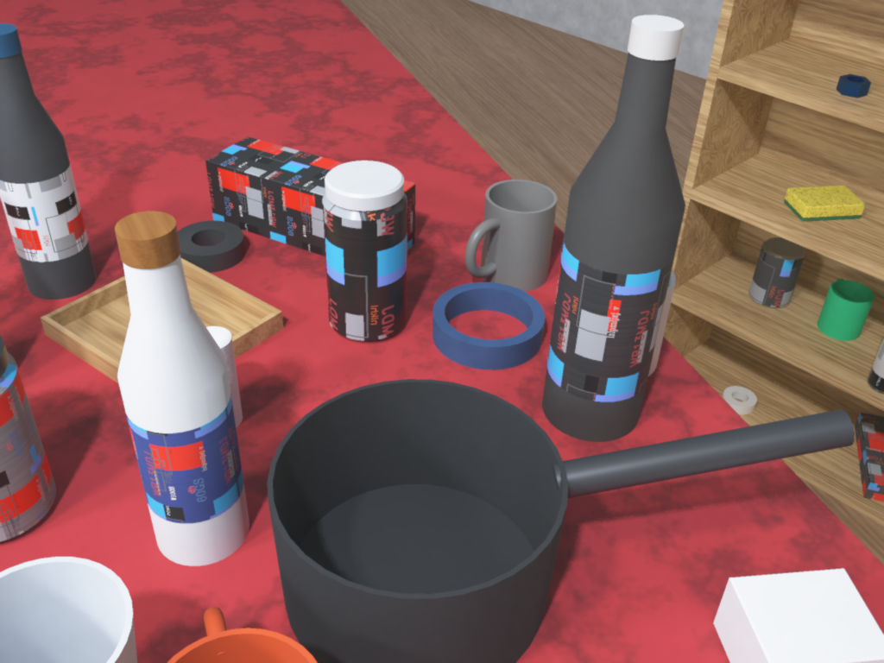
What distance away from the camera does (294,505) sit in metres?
0.555

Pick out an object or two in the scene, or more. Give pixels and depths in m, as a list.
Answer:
- jar (365, 249): 0.699 m

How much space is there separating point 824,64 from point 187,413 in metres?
1.282

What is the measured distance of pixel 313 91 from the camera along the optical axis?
1206mm

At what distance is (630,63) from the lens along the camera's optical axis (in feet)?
1.740

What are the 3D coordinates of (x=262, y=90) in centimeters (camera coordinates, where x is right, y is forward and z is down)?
(-24.3, 120.5, -32.7)

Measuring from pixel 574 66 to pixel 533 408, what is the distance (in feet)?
9.109

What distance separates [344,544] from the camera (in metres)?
0.579

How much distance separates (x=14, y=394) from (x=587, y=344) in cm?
37.1

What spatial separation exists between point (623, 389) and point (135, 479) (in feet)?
1.155

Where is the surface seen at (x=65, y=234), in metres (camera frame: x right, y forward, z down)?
(-0.325, 0.767, -0.084)

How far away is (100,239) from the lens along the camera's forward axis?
0.881 metres

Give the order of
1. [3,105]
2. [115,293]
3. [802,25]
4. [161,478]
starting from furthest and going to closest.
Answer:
[802,25] > [115,293] > [3,105] > [161,478]

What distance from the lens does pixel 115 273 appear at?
32.81 inches

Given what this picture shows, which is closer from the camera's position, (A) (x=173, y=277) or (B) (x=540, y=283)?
(A) (x=173, y=277)

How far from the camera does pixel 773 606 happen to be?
501 millimetres

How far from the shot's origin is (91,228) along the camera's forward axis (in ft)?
2.945

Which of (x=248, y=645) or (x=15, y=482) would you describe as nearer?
(x=248, y=645)
